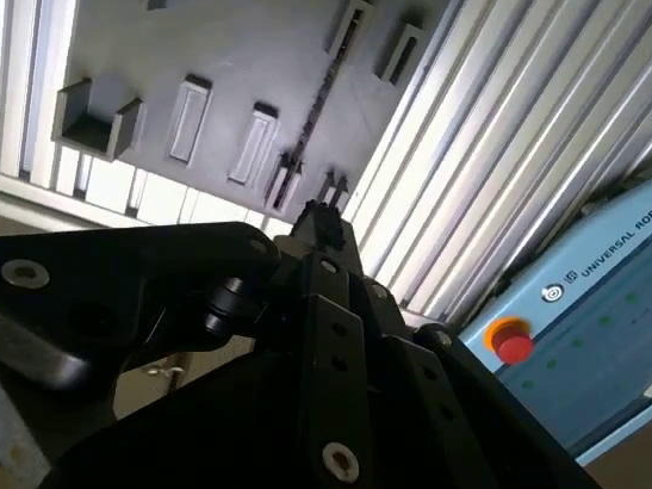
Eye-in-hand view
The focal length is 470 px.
Question: distance from camera to the grey holder tray at <237, 55>? Tell me briefly.
Answer: Approximately 30.1cm.

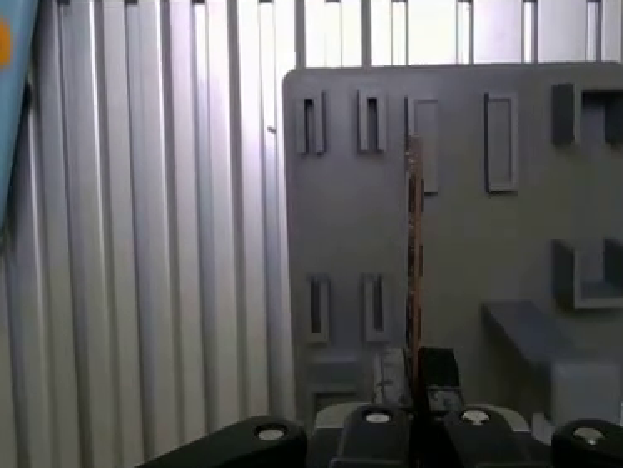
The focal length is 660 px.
Question: distance from camera to the grey holder tray at <526, 244>? Tell me briefly.
Answer: Approximately 39.3cm.

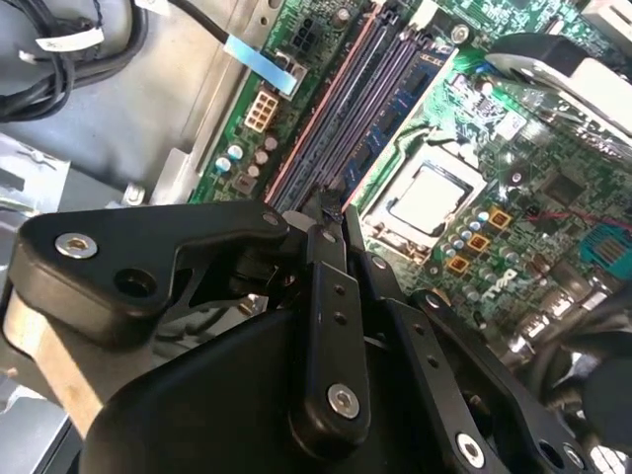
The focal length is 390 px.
Question: distance from camera to the surface at <509, 214>? Tell me briefly.
Answer: Approximately 23.0cm.

